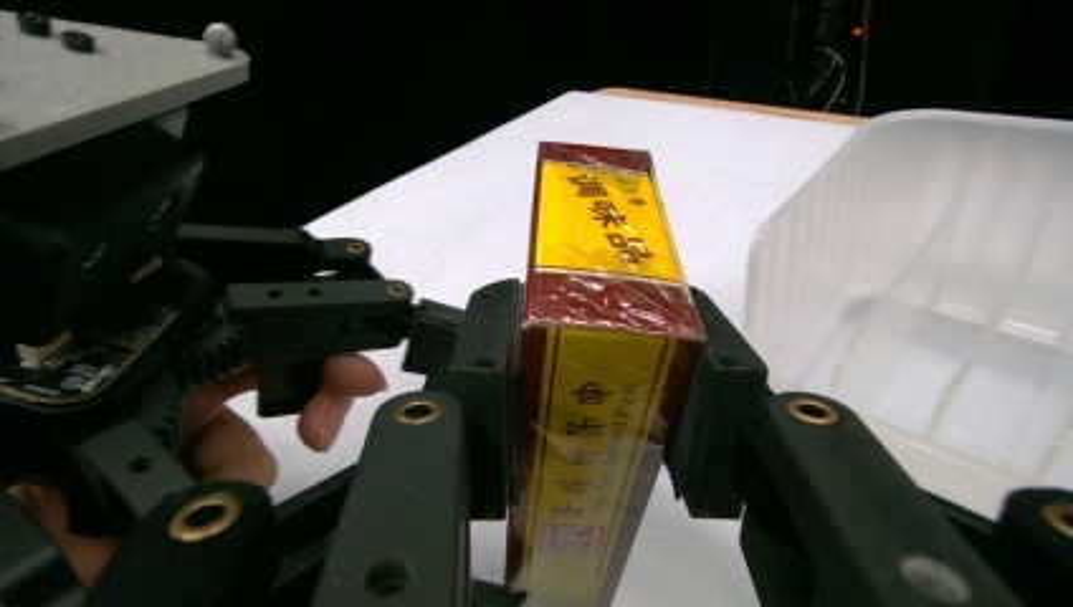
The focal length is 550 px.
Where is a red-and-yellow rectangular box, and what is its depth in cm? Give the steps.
Position in the image: (613, 330)
Edge pixels: (523, 372), (687, 385)
Size in the image = √((687 − 523)² + (385 − 372)²) = 165 px
Real size ≈ 2.4 cm
Depth = focal length × real size / size in the image = 550 × 2.4 / 165 = 8.0 cm
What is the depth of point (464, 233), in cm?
40.8
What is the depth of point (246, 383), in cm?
16.5
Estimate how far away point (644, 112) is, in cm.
53.9
